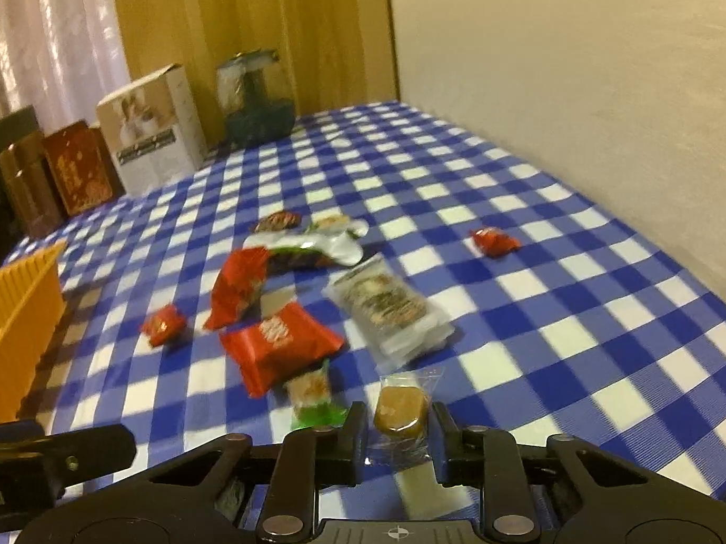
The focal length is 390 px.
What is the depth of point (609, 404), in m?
0.185
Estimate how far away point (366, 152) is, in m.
0.498
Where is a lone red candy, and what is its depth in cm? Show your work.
Position in the image: (494, 241)
Endpoints: (489, 227), (502, 256)
Apparent span = √((502 - 489)² + (256 - 227)²) = 32 px
True span ≈ 2.4 cm
Distance = focal length × true span / apparent span = 390 × 2.4 / 32 = 29.2 cm
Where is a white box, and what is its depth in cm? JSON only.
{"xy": [148, 131], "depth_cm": 47.4}
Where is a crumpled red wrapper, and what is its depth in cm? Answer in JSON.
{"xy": [238, 284], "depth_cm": 23.9}
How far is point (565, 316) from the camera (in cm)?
23.8
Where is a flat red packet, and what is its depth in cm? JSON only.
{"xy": [280, 339], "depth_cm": 21.3}
